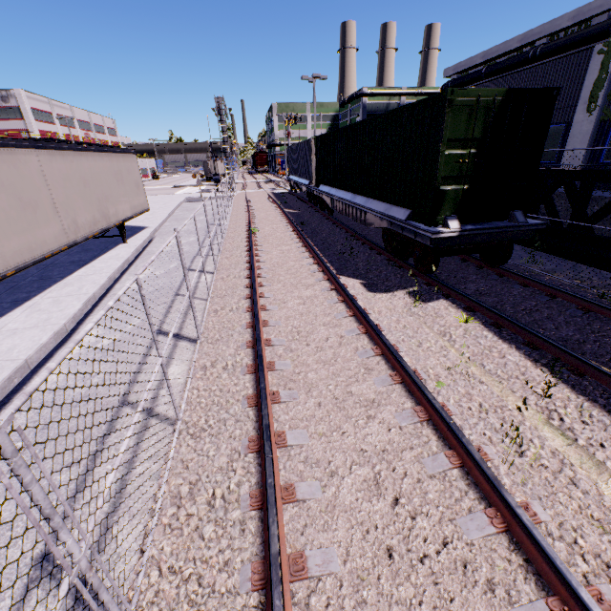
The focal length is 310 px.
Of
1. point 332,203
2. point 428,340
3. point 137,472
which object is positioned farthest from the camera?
point 332,203

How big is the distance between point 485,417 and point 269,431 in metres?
2.70

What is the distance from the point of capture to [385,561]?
2500 mm

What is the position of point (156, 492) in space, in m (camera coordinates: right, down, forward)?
(-1.45, 1.82, 2.97)

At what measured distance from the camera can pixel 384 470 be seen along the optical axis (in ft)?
10.6

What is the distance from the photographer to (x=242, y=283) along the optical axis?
8.32 metres

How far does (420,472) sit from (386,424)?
68cm

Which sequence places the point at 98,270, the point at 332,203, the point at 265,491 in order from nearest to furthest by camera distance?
the point at 265,491, the point at 98,270, the point at 332,203

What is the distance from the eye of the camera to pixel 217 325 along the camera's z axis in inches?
251

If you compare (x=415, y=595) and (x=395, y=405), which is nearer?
(x=415, y=595)

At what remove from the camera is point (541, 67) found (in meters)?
13.8

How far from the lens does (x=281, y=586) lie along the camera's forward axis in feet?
7.22

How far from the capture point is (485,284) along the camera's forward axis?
7.55m

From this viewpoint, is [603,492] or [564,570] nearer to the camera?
[564,570]

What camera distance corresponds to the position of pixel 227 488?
3.11 meters

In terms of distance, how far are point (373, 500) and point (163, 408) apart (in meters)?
3.09

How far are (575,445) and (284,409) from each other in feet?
11.4

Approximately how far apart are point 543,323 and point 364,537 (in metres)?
5.37

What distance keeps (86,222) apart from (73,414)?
7.91m

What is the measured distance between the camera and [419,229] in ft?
23.4

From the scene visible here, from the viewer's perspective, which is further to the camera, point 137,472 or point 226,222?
point 226,222

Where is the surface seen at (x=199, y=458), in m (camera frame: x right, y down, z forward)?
(-1.22, 1.75, 3.50)

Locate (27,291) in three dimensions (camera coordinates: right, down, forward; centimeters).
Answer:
(-769, -38, 845)
